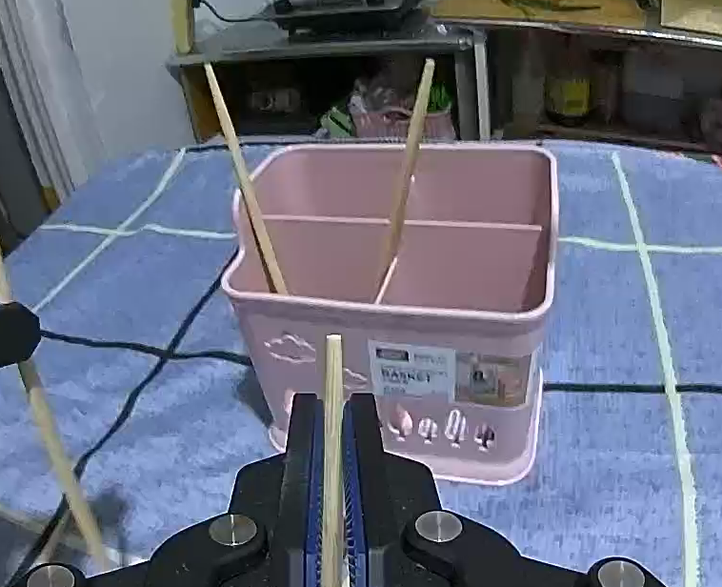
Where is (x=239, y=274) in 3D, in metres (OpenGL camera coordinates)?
(-0.058, 0.009, -0.277)

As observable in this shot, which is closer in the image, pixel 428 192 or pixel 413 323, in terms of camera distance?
pixel 413 323

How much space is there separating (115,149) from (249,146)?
76.9 cm

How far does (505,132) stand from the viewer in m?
1.440

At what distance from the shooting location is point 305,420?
112 mm

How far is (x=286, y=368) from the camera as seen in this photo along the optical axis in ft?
0.925

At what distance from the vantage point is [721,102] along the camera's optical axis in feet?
4.018

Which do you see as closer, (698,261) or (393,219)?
(393,219)

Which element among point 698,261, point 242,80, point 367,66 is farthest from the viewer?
point 242,80

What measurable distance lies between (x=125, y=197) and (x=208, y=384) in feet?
1.106

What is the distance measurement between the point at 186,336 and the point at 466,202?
0.223m

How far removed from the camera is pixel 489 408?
10.18 inches

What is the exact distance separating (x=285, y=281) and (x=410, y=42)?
37.17 inches

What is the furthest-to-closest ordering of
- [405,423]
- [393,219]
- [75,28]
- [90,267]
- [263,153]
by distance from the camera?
[75,28] → [263,153] → [90,267] → [405,423] → [393,219]

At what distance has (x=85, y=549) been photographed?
271mm

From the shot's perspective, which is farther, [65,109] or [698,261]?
[65,109]

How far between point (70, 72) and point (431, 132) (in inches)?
31.80

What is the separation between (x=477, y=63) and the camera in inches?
43.85

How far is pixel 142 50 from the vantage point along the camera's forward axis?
1228 millimetres

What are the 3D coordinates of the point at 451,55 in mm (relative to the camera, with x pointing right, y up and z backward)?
(193, 489, -1136)

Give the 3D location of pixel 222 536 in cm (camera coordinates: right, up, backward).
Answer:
(-2.0, -3.6, -8.0)

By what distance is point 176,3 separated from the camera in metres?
1.259

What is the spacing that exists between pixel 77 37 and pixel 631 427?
123.4 cm
